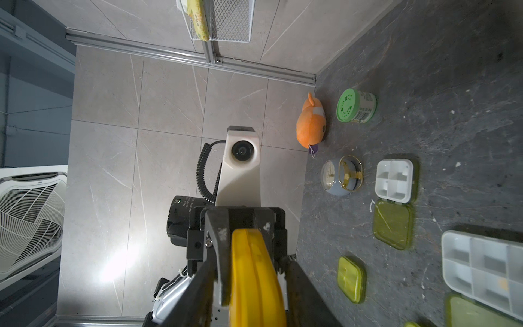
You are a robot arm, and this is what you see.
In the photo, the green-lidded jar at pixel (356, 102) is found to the right of the gripper.
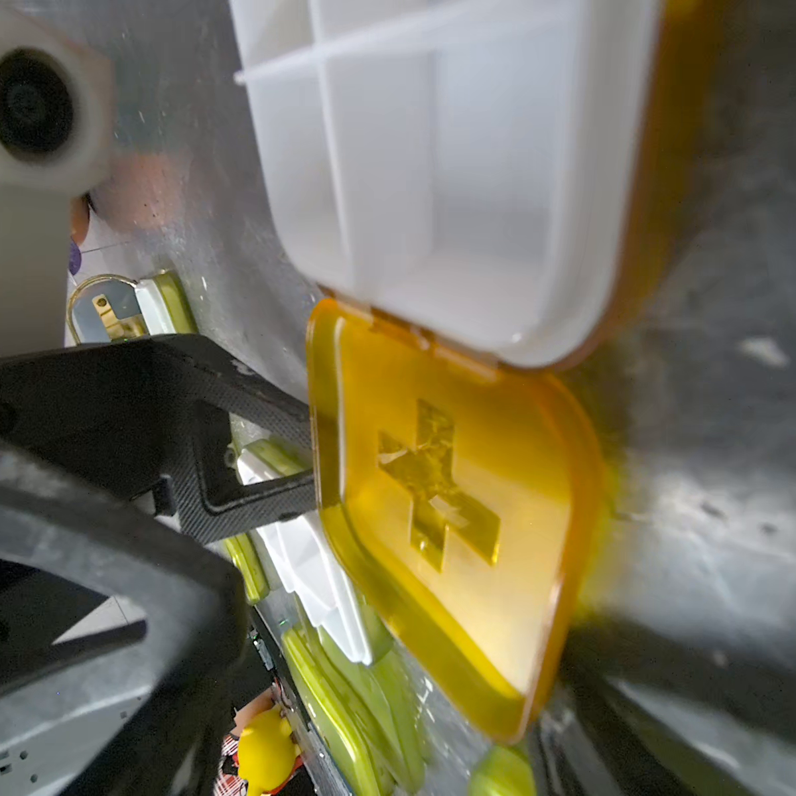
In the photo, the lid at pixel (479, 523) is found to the right of the gripper.
